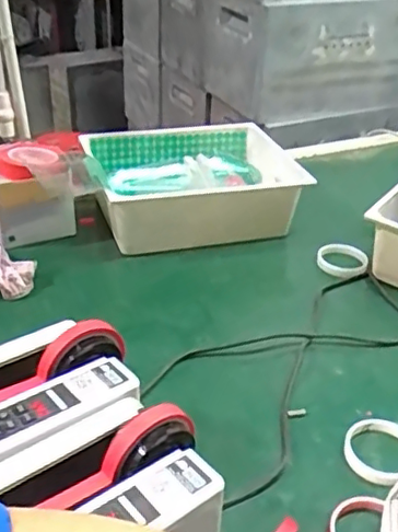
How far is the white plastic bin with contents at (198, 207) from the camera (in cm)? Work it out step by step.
Edges: (98, 203), (314, 177)
Real span ≈ 40.9 cm
Span in the image = √((314 - 98)² + (203 - 177)²) = 218 px
Focal length ≈ 640 px
Depth = focal length × real span / span in the image = 640 × 40.9 / 218 = 120.1 cm
